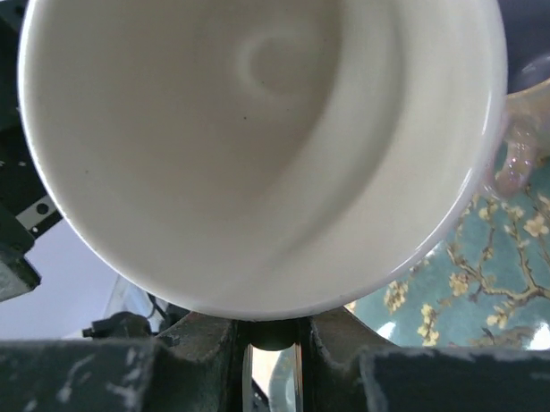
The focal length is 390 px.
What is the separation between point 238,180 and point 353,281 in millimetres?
49

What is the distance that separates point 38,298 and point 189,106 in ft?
2.485

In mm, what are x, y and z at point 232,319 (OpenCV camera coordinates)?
(-10, 26, 88)

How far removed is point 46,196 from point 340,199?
0.167 m

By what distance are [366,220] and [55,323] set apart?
83.2cm

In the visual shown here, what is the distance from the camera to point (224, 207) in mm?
109

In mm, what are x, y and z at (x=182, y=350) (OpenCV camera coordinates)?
(-16, 25, 66)

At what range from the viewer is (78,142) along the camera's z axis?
0.257 feet

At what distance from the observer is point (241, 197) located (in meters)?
0.114

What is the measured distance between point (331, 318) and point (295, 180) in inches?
1.79

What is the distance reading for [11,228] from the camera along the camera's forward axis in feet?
0.582

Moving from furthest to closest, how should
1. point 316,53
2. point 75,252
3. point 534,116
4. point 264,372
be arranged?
point 75,252
point 264,372
point 534,116
point 316,53

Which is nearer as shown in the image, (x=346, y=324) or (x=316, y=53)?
(x=346, y=324)

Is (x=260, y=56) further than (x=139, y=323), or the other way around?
(x=139, y=323)

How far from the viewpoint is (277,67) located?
126 millimetres

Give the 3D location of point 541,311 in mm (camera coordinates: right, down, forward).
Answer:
(192, 76, 269)

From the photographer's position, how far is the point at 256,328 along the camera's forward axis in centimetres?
10.1

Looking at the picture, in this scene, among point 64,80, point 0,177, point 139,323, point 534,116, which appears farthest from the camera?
point 139,323

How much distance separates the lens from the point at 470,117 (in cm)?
7.3

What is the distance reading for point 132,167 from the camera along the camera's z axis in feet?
0.304

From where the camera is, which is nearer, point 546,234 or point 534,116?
point 534,116

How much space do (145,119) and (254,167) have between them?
36mm

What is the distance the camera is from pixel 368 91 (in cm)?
11.0
